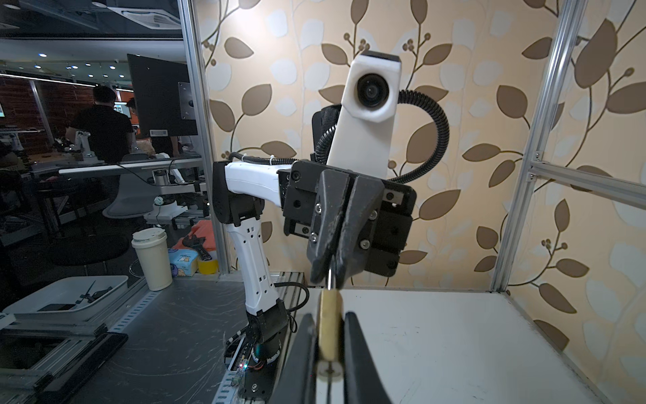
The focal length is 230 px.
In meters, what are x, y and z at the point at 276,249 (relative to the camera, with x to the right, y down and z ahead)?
(-0.206, 0.188, 0.850)

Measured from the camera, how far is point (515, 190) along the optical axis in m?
0.76

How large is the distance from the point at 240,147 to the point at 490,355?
0.90m

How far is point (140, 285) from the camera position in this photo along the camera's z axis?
2.614ft

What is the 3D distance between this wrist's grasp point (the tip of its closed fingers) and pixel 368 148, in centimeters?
11.9

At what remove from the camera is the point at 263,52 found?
0.66m

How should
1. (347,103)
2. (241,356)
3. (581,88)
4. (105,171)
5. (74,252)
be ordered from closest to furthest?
(347,103)
(241,356)
(581,88)
(105,171)
(74,252)

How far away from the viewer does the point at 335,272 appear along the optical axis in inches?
4.23

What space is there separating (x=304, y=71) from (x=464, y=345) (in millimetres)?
844

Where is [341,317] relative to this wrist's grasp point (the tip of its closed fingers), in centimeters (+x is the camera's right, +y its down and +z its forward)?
(0.5, -0.6, -0.5)

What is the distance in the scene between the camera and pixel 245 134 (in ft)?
2.40

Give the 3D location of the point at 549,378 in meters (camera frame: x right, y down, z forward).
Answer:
(0.509, 0.401, 0.528)

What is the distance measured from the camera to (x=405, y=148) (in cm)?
72.5

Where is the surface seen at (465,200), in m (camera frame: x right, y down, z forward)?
(0.456, 0.012, 0.770)

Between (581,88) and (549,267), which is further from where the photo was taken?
(549,267)

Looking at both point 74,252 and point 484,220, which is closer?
point 484,220

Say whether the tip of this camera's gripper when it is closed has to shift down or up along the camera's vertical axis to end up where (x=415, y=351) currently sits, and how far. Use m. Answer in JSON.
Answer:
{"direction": "down", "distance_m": 0.327}

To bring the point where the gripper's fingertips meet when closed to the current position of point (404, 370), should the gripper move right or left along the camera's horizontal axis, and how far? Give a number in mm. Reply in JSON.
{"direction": "right", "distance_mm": 175}

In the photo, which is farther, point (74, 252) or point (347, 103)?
point (74, 252)

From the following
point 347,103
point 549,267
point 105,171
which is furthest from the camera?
point 105,171

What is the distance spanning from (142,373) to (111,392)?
0.170ft

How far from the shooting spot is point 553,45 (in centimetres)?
63.3

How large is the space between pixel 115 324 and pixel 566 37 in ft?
4.80

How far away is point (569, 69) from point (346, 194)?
0.86 m

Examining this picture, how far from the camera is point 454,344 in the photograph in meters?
0.61

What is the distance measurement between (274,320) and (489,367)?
531 millimetres

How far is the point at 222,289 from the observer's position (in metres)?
0.78
